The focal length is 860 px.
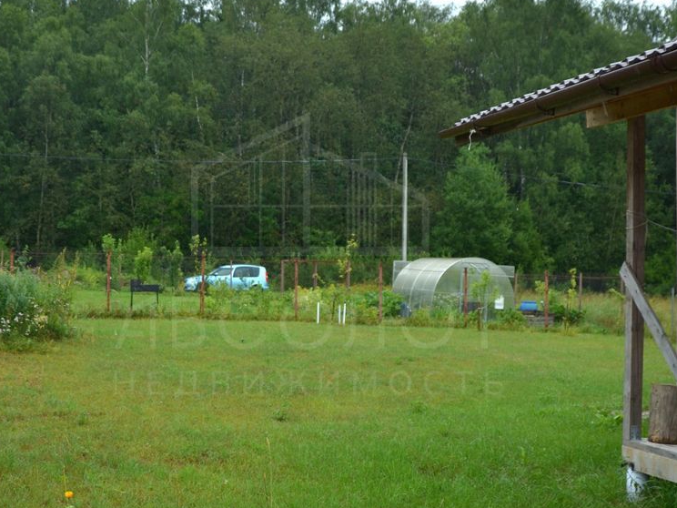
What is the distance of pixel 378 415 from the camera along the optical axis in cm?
874

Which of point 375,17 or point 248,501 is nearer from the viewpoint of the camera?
point 248,501

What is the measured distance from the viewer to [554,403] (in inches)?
385

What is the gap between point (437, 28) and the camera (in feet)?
149

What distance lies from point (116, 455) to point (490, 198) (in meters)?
34.2

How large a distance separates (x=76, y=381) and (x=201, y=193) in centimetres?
2844

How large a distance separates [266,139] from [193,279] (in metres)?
12.1

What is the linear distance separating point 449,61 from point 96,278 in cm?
2389

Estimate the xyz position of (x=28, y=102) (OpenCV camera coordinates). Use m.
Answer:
(-14.32, -7.00, 39.23)

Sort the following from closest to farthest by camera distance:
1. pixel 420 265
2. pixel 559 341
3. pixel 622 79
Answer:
pixel 622 79, pixel 559 341, pixel 420 265

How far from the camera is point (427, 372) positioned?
1219cm

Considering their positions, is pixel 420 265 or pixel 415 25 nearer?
pixel 420 265

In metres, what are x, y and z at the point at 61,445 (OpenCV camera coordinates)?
(-2.22, 1.54, 6.81)

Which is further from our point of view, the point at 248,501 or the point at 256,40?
the point at 256,40

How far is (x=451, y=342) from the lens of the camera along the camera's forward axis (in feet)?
54.7

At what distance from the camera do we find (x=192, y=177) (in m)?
38.5

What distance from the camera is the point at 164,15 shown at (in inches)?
1678

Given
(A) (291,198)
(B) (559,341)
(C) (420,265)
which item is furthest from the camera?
(A) (291,198)

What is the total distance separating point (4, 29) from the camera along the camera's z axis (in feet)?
135

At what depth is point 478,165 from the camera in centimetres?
3978

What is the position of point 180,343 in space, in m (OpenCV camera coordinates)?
(-2.72, 1.55, 14.73)

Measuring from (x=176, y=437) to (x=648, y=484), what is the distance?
3799 mm

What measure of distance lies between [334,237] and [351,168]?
3650mm
